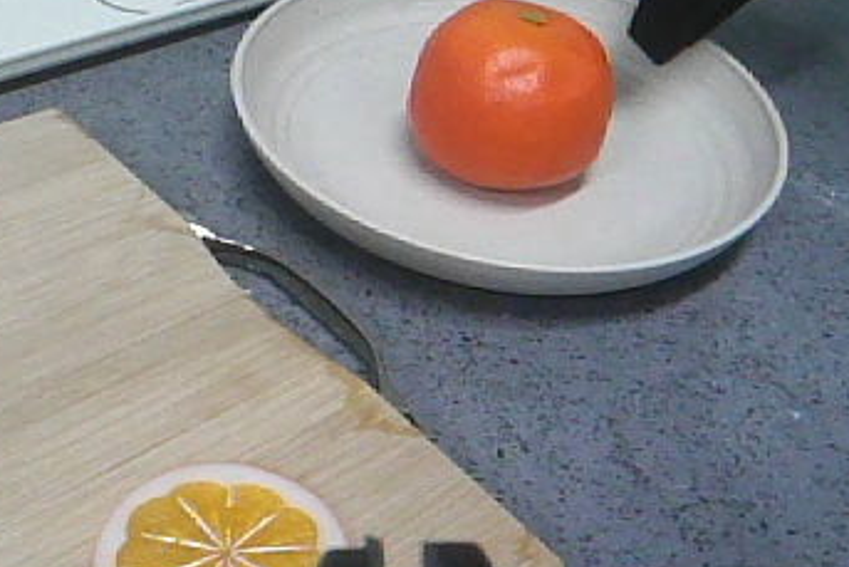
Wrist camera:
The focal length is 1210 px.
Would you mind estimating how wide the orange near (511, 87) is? 7.0 cm
